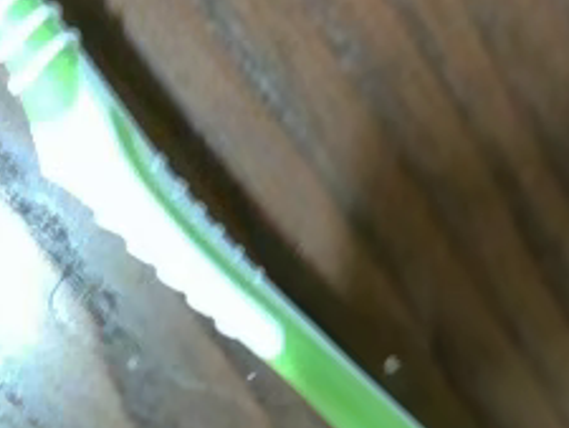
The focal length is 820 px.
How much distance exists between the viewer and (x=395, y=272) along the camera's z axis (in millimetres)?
115

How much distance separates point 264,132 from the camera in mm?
112

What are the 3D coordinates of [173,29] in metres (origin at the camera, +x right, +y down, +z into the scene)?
(-0.013, -0.023, 0.110)

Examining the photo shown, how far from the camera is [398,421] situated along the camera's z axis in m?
0.12

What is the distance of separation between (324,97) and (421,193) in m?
0.02

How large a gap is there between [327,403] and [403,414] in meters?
0.01

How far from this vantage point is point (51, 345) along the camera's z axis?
0.12 m

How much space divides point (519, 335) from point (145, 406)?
0.176ft

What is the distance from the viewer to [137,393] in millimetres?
119

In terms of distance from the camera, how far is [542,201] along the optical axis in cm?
11.2

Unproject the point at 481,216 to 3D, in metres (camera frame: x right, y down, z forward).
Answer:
(0.028, 0.000, 0.113)

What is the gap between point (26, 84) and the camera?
0.11 metres

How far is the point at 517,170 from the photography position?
0.366 feet

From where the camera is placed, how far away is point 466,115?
11.0 cm

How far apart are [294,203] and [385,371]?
0.03 metres

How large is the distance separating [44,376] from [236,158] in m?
0.04

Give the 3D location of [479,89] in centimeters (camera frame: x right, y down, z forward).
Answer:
(2.6, -1.7, 11.0)
